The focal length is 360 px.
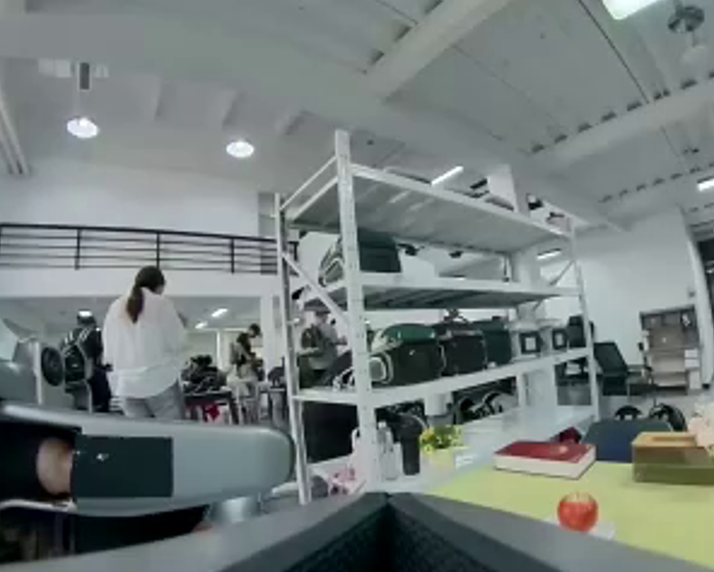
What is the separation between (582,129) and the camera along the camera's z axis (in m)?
2.780

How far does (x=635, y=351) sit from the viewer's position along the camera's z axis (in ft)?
15.023

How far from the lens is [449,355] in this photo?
60.46 inches

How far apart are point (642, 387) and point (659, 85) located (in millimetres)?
3082

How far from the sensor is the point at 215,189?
720.4 cm

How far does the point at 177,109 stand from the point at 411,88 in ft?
13.339

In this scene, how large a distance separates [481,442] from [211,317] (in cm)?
656.6

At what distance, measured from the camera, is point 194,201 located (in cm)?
696.7

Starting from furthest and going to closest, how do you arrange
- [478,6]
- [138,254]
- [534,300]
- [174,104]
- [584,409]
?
[138,254] > [174,104] > [534,300] > [584,409] > [478,6]

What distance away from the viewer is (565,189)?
372.8 centimetres

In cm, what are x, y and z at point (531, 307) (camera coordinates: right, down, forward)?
(137.4, 15.7, 266.8)

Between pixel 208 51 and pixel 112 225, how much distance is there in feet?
19.298

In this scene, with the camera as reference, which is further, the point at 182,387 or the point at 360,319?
the point at 182,387

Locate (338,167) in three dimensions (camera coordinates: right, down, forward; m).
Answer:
(-0.069, -0.438, 1.327)

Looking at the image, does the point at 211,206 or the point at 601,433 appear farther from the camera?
the point at 211,206

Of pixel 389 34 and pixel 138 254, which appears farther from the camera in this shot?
pixel 138 254

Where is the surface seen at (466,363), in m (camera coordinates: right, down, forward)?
(0.496, 0.347, 1.571)

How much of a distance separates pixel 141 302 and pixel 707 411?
2.450m

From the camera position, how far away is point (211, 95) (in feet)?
15.100

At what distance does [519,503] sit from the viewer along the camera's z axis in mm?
735

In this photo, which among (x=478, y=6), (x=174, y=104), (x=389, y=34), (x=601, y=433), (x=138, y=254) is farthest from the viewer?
(x=138, y=254)

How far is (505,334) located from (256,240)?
6.381m

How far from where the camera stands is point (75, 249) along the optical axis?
231.81 inches
